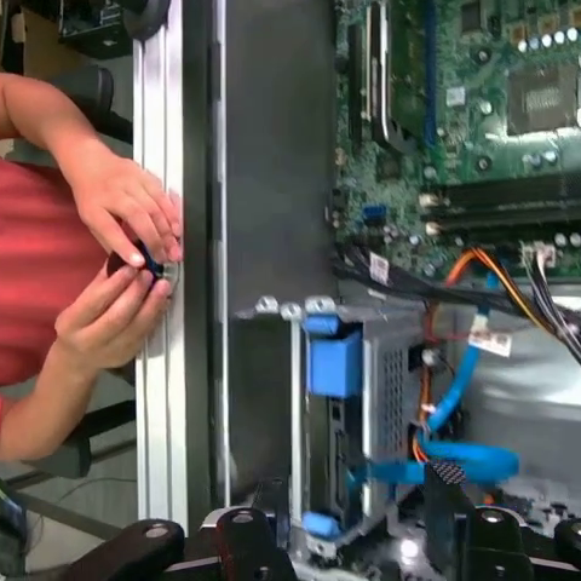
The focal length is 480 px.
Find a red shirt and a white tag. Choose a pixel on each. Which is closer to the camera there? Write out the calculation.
Red shirt: pixel (22, 254), depth ≈ 65.8 cm
White tag: pixel (490, 341), depth ≈ 29.2 cm
Compare the depths: 29.2 < 65.8
Answer: white tag
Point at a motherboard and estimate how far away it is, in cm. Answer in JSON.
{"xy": [512, 127], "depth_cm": 32.3}
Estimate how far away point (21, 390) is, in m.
0.72
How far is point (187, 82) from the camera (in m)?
0.27
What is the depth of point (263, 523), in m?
0.11
